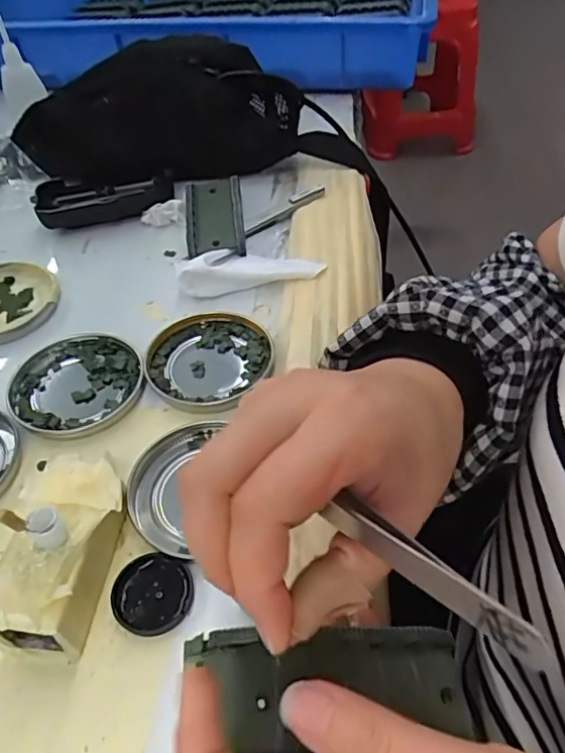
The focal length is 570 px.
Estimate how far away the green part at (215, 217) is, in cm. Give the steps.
Edge pixels: (236, 176), (236, 254)
True size ≈ 6.2 cm
Apparent size = 254 − 176 = 78 px
Depth = focal length × true size / apparent size = 570 × 6.2 / 78 = 45.3 cm
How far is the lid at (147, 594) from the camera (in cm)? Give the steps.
Edge pixels: (152, 552), (152, 637)
True size ≈ 3.8 cm
Apparent size = 637 − 552 = 85 px
Depth = focal length × true size / apparent size = 570 × 3.8 / 85 = 25.5 cm
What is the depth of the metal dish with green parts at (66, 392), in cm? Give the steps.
Edge pixels: (7, 390), (142, 390)
True size ≈ 8.3 cm
Apparent size = 142 − 7 = 135 px
Depth = focal length × true size / apparent size = 570 × 8.3 / 135 = 35.0 cm
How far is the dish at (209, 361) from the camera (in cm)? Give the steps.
Edge pixels: (145, 359), (274, 359)
True size ≈ 8.1 cm
Apparent size = 274 − 145 = 129 px
Depth = focal length × true size / apparent size = 570 × 8.1 / 129 = 35.8 cm
